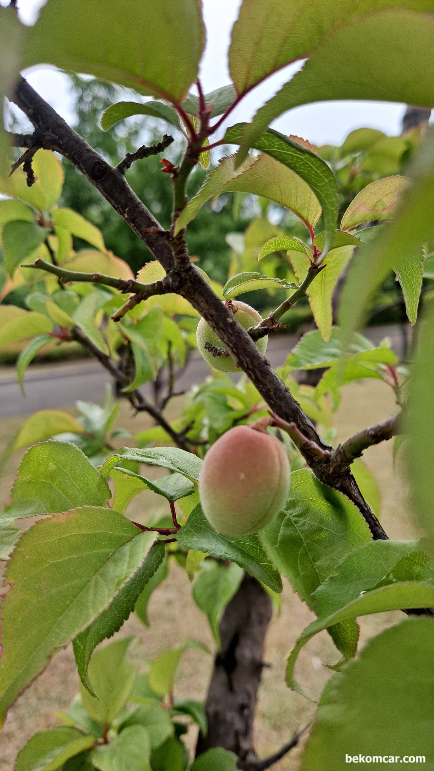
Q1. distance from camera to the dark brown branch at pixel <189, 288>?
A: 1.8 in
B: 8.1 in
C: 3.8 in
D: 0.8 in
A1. B

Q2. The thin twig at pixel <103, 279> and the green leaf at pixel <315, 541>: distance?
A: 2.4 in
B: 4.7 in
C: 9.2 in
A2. B

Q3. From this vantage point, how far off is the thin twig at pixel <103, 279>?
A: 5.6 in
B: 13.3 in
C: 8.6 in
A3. C

